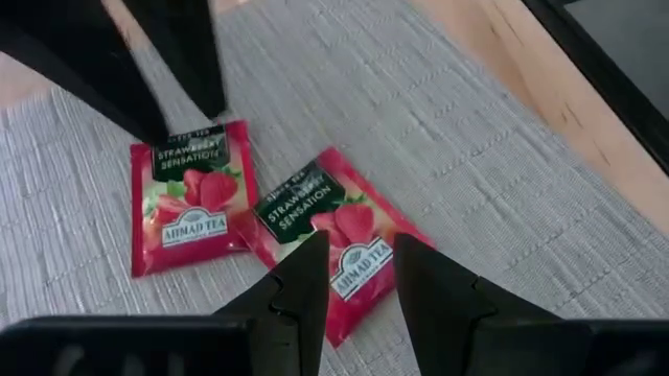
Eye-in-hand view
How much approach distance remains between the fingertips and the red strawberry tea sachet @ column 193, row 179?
Close to 7.4 centimetres.
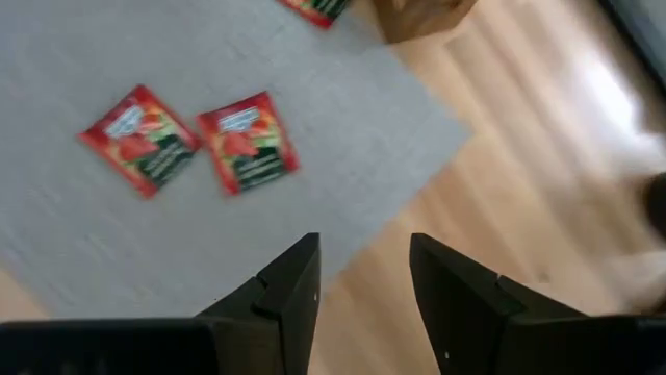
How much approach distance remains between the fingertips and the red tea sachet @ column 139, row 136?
Close to 18.0 centimetres.
